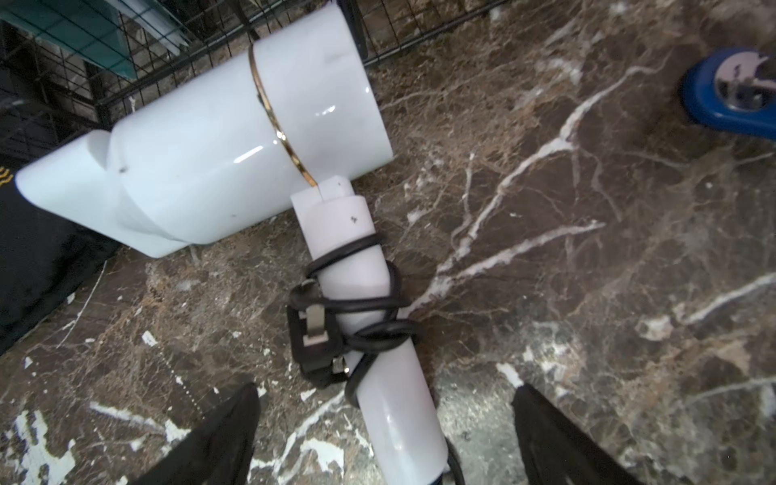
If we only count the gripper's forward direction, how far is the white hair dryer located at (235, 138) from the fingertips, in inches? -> 2.0 inches
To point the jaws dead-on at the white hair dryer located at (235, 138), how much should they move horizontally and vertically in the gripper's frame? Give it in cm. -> Left: 6.1 centimetres, up: 7.4 centimetres
